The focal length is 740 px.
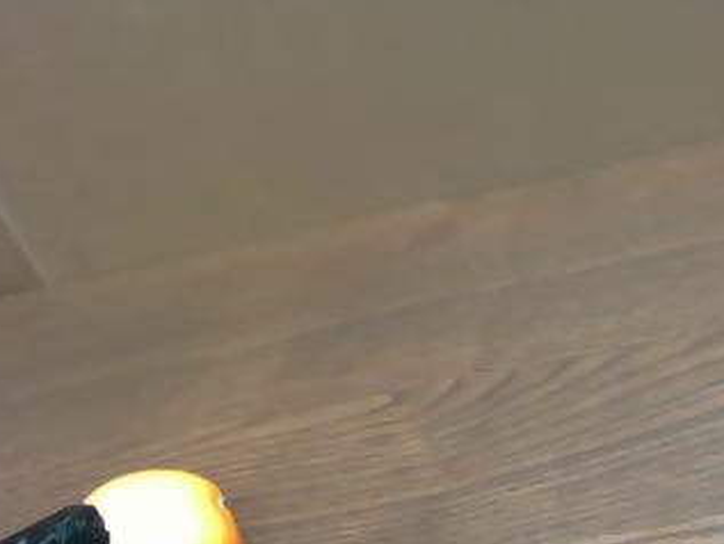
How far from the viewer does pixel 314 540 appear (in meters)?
0.332

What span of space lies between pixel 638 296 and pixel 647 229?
79mm

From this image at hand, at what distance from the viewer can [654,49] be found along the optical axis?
53.2 cm

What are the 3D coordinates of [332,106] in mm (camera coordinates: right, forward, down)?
(-21, 586, -128)

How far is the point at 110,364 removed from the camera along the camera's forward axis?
1.756ft

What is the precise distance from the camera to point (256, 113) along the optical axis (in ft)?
1.959

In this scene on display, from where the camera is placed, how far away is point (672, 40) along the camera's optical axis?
527mm

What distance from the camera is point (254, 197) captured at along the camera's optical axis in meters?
0.634

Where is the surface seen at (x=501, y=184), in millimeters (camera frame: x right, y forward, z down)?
(115, 601, -72)

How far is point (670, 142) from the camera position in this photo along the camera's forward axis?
565mm

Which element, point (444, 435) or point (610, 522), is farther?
point (444, 435)

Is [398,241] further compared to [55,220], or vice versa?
[55,220]

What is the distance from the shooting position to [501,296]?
1.501 feet

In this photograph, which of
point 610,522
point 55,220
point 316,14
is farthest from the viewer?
point 55,220

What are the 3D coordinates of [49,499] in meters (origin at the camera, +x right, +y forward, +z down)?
(-0.165, 0.424, 0.122)

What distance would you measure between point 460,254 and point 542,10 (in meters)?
0.189

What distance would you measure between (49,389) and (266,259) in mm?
179

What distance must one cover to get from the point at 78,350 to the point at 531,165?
367mm

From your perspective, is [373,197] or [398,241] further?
[373,197]

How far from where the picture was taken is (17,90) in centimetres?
61.4

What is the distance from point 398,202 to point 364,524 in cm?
33.6

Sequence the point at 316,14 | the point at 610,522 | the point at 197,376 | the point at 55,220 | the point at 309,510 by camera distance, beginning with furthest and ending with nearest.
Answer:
1. the point at 55,220
2. the point at 316,14
3. the point at 197,376
4. the point at 309,510
5. the point at 610,522

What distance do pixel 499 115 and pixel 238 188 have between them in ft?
0.724
